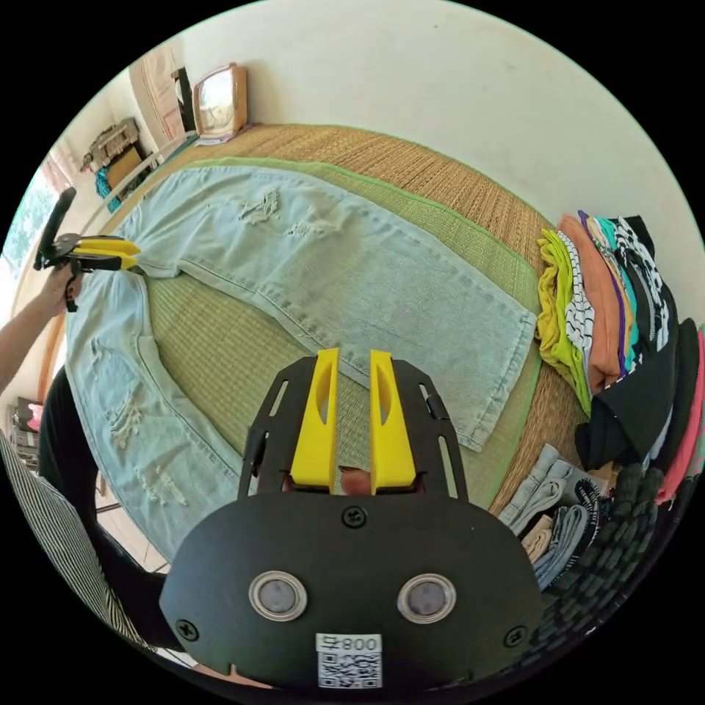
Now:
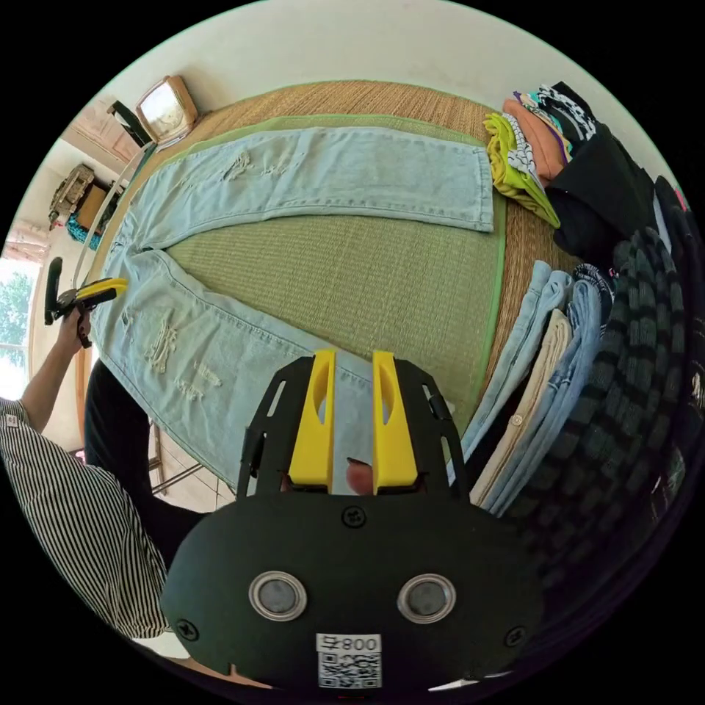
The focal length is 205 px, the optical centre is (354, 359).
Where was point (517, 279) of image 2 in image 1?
[523, 462]
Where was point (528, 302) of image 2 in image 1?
[524, 489]
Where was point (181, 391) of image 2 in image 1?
[141, 484]
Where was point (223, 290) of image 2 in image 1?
[199, 398]
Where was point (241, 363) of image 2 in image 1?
[211, 499]
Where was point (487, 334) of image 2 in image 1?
hidden
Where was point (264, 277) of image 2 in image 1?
[251, 409]
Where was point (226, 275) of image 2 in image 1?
[205, 379]
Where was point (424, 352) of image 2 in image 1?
hidden
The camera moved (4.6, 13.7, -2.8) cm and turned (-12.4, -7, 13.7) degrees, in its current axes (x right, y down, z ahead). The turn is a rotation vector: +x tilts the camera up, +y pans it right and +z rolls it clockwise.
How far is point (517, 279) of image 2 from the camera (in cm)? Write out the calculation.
In image 1: (523, 462)
Lens distortion: too large to triangulate
Depth ≈ 20.7 cm
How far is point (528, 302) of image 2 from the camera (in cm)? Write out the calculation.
In image 1: (524, 489)
Lens distortion: too large to triangulate
Depth ≈ 19.4 cm
